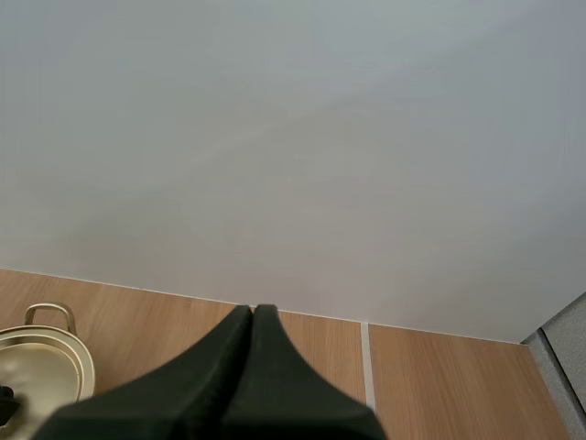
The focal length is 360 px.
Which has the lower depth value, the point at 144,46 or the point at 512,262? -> point at 144,46
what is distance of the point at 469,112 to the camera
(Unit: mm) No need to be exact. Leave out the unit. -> 302
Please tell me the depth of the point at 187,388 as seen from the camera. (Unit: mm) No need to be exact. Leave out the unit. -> 62
